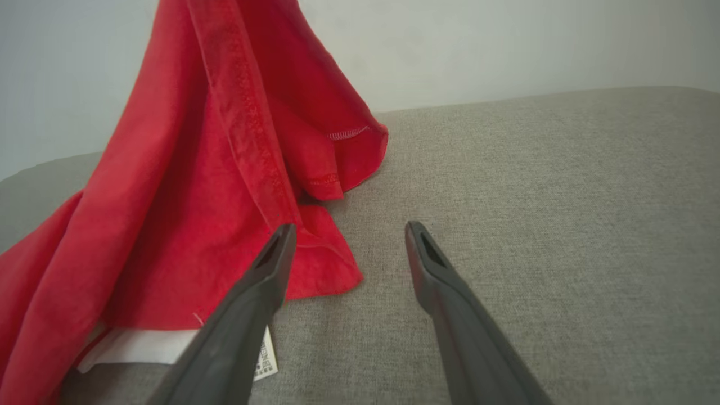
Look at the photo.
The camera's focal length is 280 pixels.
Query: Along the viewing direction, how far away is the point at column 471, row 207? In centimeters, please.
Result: Around 17.5 centimeters
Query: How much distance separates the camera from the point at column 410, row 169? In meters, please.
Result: Around 0.211 meters
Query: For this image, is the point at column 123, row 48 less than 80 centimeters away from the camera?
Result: Yes
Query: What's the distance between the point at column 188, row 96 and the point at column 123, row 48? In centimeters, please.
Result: Around 44.3 centimeters
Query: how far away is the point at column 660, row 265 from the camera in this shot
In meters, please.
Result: Around 0.134 meters
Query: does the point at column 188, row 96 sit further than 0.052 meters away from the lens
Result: Yes
